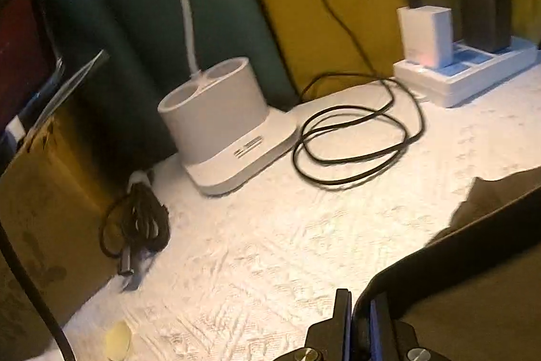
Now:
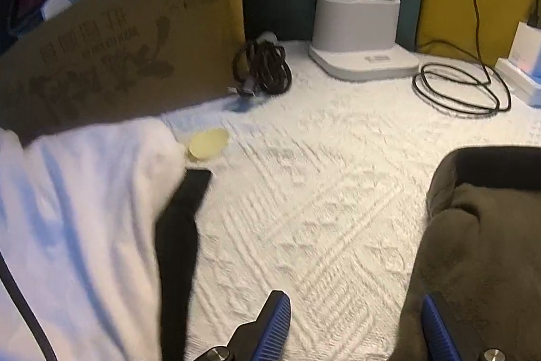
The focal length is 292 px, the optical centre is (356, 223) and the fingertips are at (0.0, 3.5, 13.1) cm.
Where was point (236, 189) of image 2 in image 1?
out of view
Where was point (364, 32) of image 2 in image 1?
[223, 121]
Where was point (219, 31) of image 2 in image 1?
[74, 218]
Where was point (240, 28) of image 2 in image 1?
[89, 204]
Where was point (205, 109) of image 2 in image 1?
[109, 294]
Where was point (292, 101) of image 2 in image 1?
[173, 254]
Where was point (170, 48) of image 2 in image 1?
[49, 253]
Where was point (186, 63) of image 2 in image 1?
[71, 257]
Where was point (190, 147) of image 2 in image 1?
[106, 351]
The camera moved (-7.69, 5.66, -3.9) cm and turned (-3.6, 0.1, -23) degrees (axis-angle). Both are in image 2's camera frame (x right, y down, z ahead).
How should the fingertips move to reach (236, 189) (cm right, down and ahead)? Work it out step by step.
In image 1: out of view, so can't triangulate
Estimated depth: about 16.0 cm
Right of the camera: about -7.0 cm
Down from the camera: about -2.0 cm
From the fingertips = (right, down, depth) - fingertips = (-7.0, -2.0, 16.0) - (0.0, 3.5, 13.1) = (-7.0, -5.5, 2.9) cm
Between the fingers? no
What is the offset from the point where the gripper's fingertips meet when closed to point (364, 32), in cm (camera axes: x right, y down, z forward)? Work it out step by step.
In image 1: (223, 121)
Lens distortion: too large to triangulate
Estimated depth: about 24.9 cm
Right of the camera: about 0.8 cm
Down from the camera: about -19.2 cm
From the fingertips = (right, down, depth) - fingertips = (0.8, -19.2, 24.9) - (0.0, 3.5, 13.1) = (0.8, -22.7, 11.8) cm
Between the fingers? no
